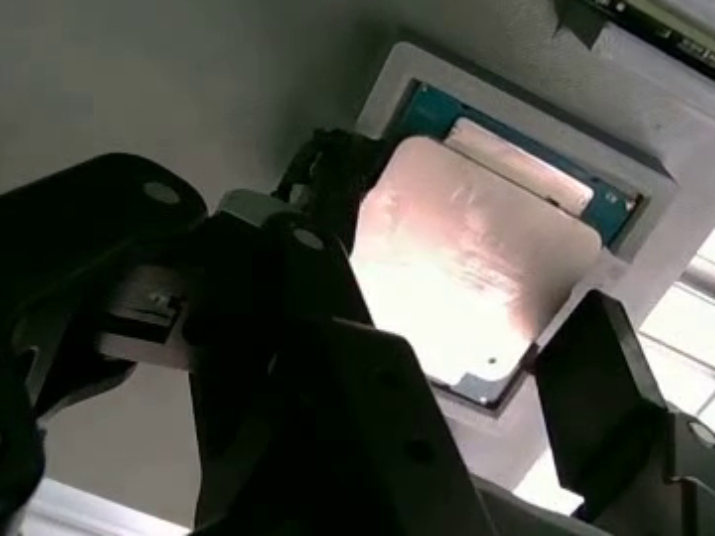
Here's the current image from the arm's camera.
- the cpu at x=461, y=284 observed depth: 14.7cm
- depth at the spot at x=320, y=104: 14.9cm
- range the cpu at x=461, y=284 to the spot at x=143, y=485: 10.1cm
- lens-to-spot at x=227, y=28 distance: 14.3cm
